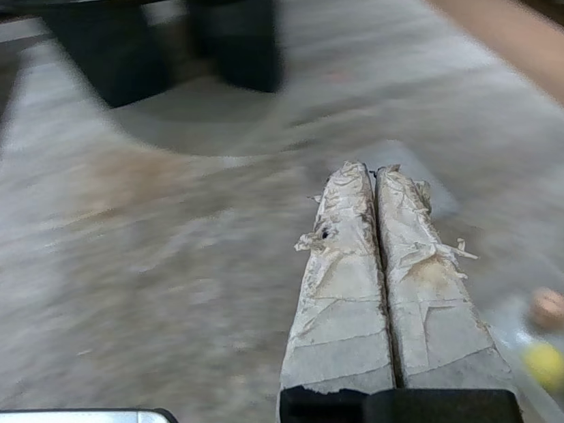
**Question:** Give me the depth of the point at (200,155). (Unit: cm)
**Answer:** 119.2 centimetres

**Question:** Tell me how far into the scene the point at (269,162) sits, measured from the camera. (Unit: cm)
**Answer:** 113.2 centimetres

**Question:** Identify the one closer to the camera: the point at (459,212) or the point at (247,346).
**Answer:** the point at (247,346)

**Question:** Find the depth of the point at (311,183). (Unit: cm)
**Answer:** 105.3 centimetres

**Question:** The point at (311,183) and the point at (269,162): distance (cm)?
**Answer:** 14.1 centimetres

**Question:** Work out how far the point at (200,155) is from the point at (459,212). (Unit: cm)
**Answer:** 67.8 centimetres

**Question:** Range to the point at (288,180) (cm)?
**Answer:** 107.4 centimetres

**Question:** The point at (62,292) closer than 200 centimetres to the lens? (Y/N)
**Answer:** Y

